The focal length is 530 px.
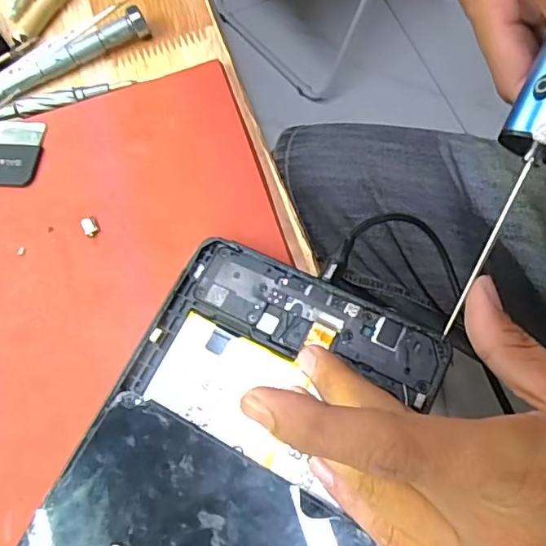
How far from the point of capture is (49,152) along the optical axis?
288 mm

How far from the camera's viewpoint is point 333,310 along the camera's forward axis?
236 millimetres

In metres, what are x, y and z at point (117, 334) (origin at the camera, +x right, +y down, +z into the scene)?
(-0.073, 0.029, 0.246)

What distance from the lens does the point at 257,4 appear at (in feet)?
4.070

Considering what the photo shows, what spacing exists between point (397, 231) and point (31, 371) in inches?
12.18

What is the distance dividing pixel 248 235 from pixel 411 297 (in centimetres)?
26.7

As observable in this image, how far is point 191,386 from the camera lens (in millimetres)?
229

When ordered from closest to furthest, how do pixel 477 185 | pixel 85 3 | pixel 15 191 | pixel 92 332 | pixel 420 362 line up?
pixel 420 362 → pixel 92 332 → pixel 15 191 → pixel 85 3 → pixel 477 185

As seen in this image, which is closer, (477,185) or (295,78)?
(477,185)

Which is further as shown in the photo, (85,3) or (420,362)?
(85,3)

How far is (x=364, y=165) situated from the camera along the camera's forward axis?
45.3 cm

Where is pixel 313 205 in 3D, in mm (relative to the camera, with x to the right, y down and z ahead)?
(36, -60, 470)

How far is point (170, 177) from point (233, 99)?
61 mm

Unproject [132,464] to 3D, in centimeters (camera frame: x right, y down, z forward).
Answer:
(-5.7, 7.7, 21.3)

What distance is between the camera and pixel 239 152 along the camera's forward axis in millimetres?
285

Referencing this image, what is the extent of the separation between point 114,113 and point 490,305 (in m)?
0.221

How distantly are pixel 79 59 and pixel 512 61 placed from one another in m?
0.237

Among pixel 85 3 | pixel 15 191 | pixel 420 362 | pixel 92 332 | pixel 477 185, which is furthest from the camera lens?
pixel 477 185

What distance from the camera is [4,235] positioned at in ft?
0.895

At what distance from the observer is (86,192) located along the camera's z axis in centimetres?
27.6

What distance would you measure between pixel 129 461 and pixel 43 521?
0.133 ft

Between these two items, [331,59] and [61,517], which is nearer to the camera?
[61,517]

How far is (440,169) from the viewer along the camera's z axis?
441 mm
